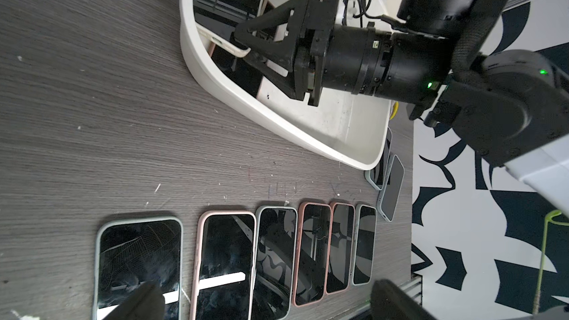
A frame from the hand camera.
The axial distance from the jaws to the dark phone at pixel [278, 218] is one hundred ninety-four millimetres.
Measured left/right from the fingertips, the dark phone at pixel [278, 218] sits twenty-three millimetres to the right.
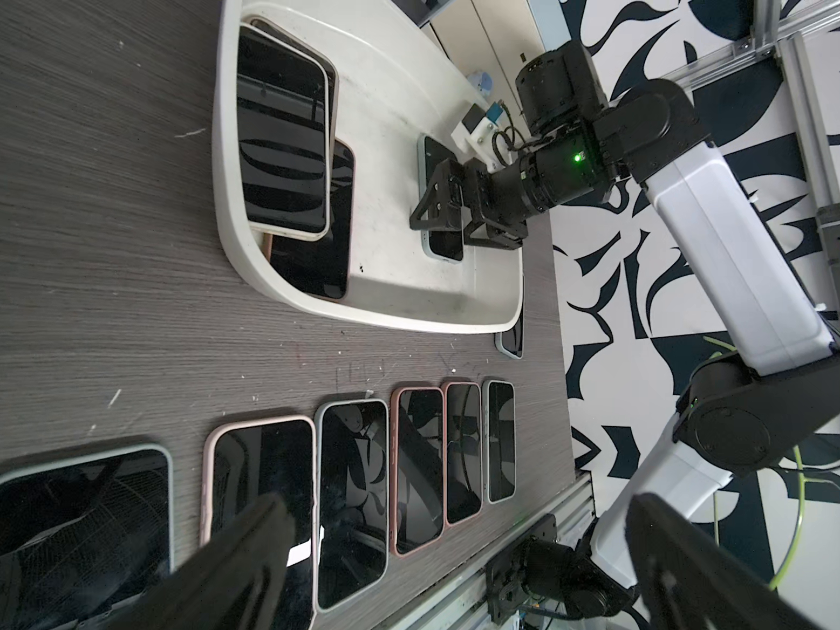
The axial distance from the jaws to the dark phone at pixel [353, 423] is one hundred eighty-six millimetres.
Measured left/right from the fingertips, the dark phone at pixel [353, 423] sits eighty-six millimetres to the left.
